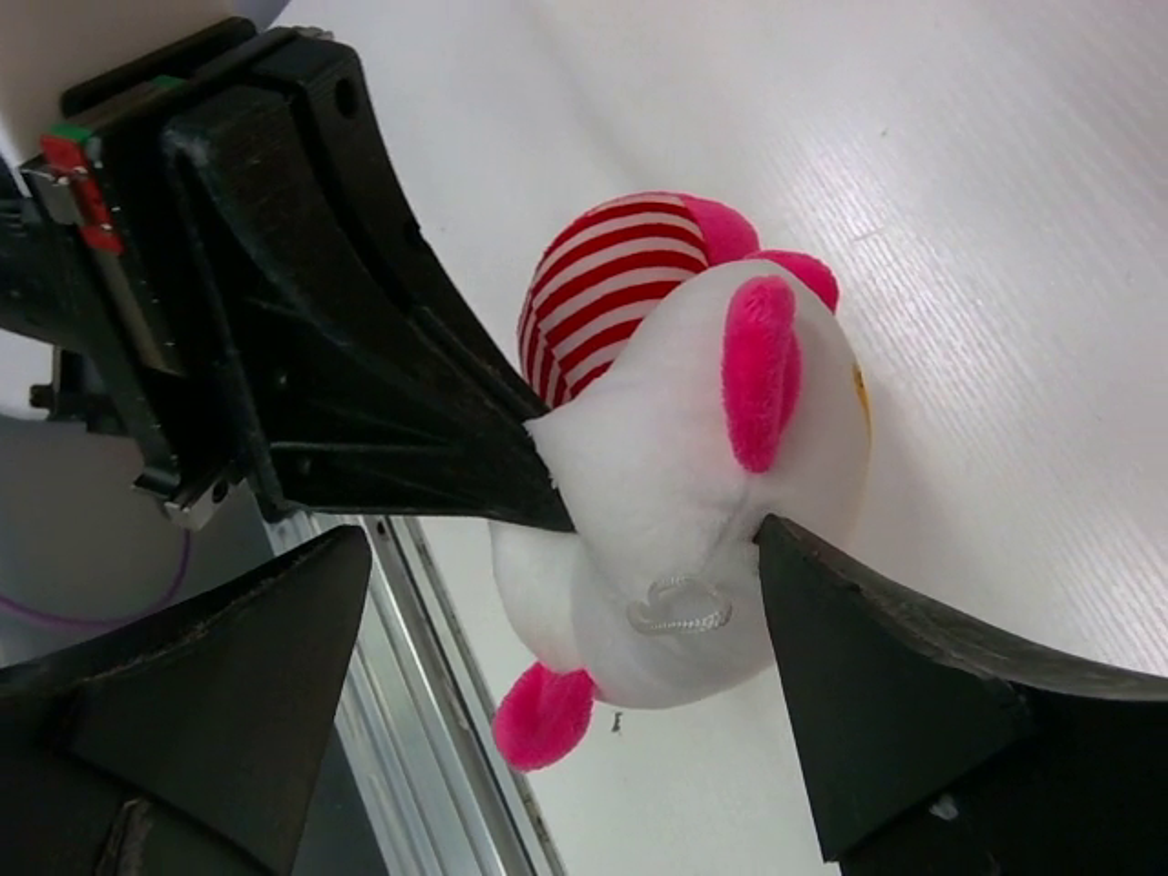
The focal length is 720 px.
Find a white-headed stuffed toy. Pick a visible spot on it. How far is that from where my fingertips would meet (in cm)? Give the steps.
Where the fingertips would meet: pixel (562, 536), depth ≈ 14.9 cm
White-headed stuffed toy: pixel (687, 356), depth ≈ 15.5 cm
Ahead = object depth - fingertip depth = 15.5 - 14.9 = 0.6 cm
Right of the fingertips ≈ 2.7 cm
Down from the fingertips ≈ -3.8 cm
Total distance = sqrt(ahead^2 + right^2 + down^2) = sqrt(0.6^2 + 2.7^2 + (-3.8)^2) = 4.7 cm
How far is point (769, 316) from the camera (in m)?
0.133
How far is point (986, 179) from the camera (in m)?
0.310
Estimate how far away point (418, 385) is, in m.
0.159
